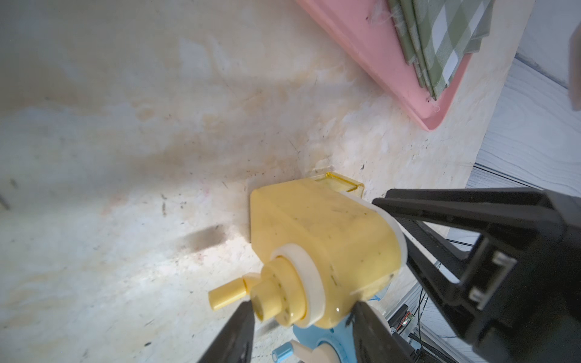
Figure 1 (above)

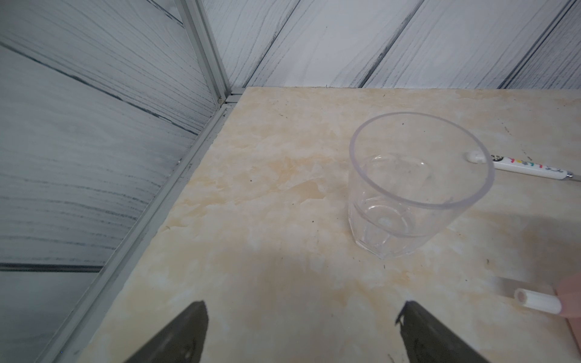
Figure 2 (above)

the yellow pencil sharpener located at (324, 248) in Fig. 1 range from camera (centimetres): 8.8
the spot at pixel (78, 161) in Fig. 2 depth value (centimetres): 24.1
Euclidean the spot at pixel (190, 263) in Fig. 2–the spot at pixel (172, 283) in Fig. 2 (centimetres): 2.1
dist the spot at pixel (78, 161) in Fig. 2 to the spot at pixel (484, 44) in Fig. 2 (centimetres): 61.8
